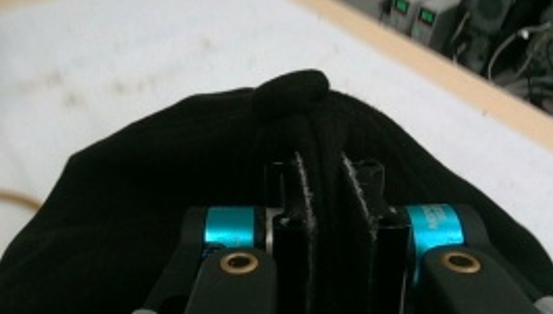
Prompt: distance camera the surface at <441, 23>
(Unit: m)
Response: Approximately 1.625 m

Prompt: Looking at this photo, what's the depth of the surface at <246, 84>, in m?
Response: Approximately 0.388 m

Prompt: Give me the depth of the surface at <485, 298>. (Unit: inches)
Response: Approximately 2.4 in

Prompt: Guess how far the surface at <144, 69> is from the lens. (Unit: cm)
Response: Approximately 39.3 cm

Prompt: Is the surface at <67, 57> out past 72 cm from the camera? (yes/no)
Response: No

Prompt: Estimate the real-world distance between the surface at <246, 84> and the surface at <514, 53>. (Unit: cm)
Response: Approximately 143.2 cm

